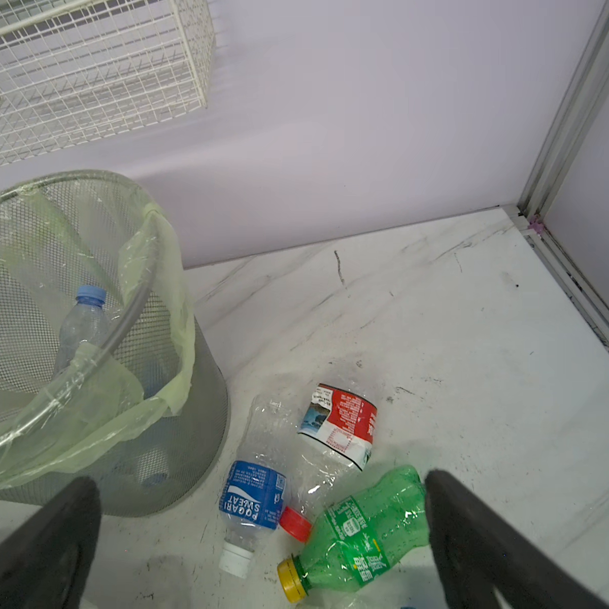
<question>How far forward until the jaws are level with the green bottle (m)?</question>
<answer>0.12 m</answer>
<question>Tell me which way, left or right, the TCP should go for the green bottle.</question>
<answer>right</answer>
